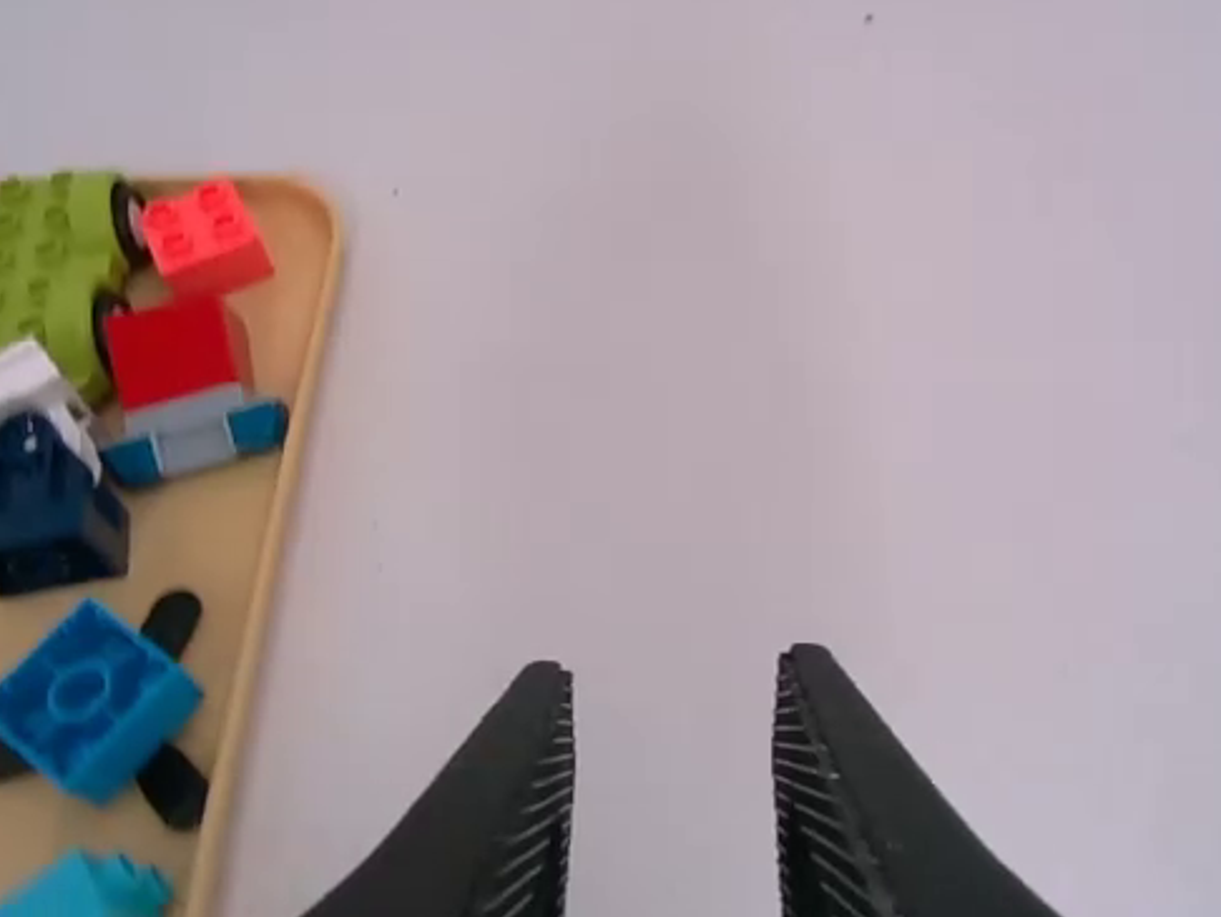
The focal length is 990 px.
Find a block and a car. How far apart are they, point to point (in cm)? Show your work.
Block: at (94, 699), depth ≈ 21.8 cm
Car: at (28, 255), depth ≈ 30.0 cm
Difference across the image ≈ 12.8 cm
Depth difference = 30.0 - 21.8 = 8.2 cm
Distance = sqrt(difference across the image^2 + depth difference^2) = sqrt(12.8^2 + 8.2^2) = 15.2 cm
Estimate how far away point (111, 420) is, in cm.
28.8
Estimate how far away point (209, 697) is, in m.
0.24
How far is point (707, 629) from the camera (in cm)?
25.9
